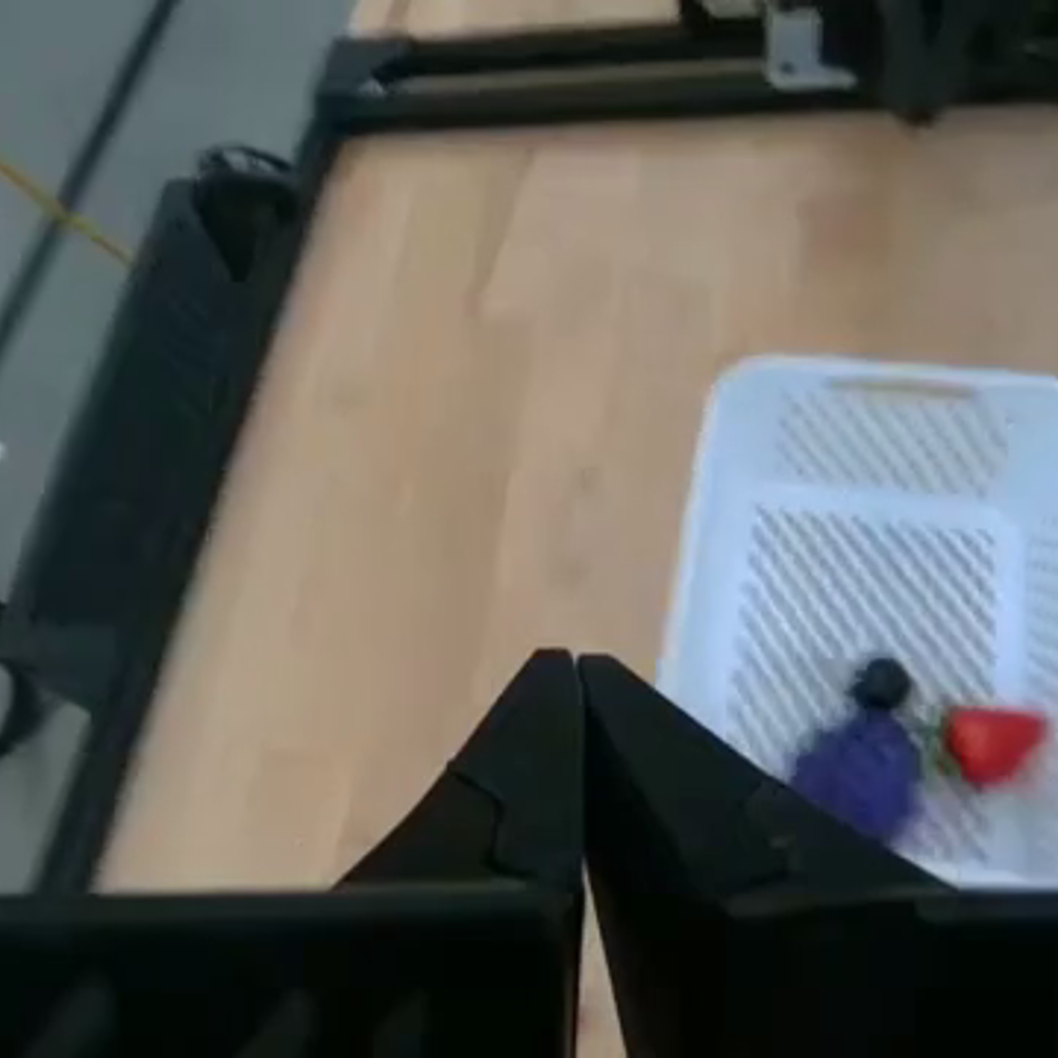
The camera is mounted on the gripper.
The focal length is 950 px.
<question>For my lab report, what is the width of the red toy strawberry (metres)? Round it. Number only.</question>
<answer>0.03</answer>
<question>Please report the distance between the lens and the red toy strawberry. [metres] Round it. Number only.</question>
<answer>0.36</answer>
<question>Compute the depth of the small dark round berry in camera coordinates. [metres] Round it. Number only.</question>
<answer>0.39</answer>
